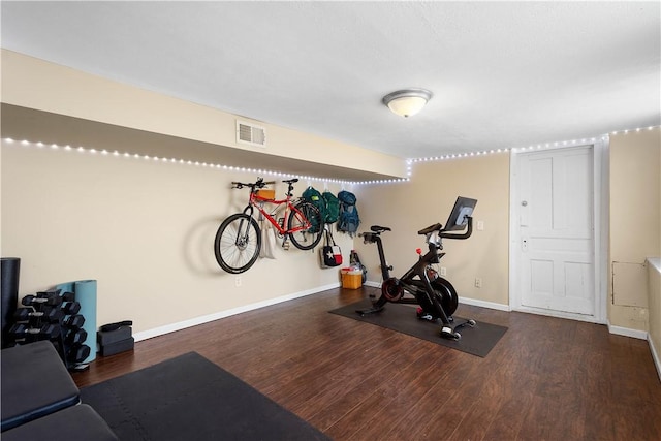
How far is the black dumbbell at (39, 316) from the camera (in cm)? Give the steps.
Edges: (14, 314), (63, 317)
Actual size ≈ 39.2 cm
Size in pixels = √((63 − 14)² + (317 − 314)²) = 49 px
Focal length ≈ 310 px
Distance from the camera = focal length × actual size ÷ size in pixels = 310 × 39.2 ÷ 49 = 248.0 cm
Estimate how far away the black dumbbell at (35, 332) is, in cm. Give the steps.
Edges: (10, 331), (60, 332)
Actual size ≈ 39.2 cm
Size in pixels = √((60 − 10)² + (332 − 331)²) = 50 px
Distance from the camera = focal length × actual size ÷ size in pixels = 310 × 39.2 ÷ 50 = 243.0 cm
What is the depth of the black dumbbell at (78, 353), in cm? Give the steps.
Edges: (67, 353), (90, 353)
Actual size ≈ 20.1 cm
Size in pixels = 90 − 67 = 23 px
Distance from the camera = focal length × actual size ÷ size in pixels = 310 × 20.1 ÷ 23 = 270.9 cm
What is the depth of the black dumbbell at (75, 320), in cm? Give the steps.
Edges: (64, 319), (85, 321)
Actual size ≈ 18.5 cm
Size in pixels = √((85 − 64)² + (321 − 319)²) = 21 px
Distance from the camera = focal length × actual size ÷ size in pixels = 310 × 18.5 ÷ 21 = 273.1 cm
